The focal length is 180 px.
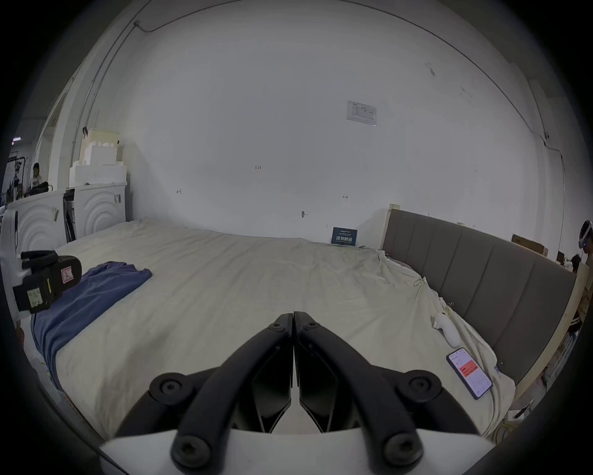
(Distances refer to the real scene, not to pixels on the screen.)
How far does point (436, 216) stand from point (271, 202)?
1.324 m

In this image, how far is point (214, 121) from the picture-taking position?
1.010 metres

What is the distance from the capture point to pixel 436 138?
0.974m

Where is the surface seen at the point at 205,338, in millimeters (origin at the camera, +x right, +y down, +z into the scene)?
(-199, 218, 311)

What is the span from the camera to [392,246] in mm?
967

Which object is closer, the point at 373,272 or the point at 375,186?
the point at 373,272

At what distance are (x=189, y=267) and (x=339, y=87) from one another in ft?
4.679

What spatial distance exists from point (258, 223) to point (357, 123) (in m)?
0.996

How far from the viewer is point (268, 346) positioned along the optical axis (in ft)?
0.224

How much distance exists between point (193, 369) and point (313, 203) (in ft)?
3.560

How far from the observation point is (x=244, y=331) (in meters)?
0.356

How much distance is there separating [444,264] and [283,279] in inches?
24.53

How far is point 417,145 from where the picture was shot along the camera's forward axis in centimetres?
101.1

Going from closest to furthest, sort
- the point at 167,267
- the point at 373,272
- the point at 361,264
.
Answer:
the point at 167,267
the point at 373,272
the point at 361,264

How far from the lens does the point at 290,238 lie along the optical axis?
115.9 cm

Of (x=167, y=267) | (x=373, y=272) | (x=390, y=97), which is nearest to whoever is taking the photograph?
(x=167, y=267)

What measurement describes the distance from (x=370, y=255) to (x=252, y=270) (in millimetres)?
660

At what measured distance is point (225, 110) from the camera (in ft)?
3.247

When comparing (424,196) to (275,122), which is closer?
(275,122)

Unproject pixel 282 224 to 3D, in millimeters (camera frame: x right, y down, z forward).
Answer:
(-97, -90, 1198)

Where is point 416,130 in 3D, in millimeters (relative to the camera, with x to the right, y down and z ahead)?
(924, -832, 978)

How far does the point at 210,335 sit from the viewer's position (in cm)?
32.3
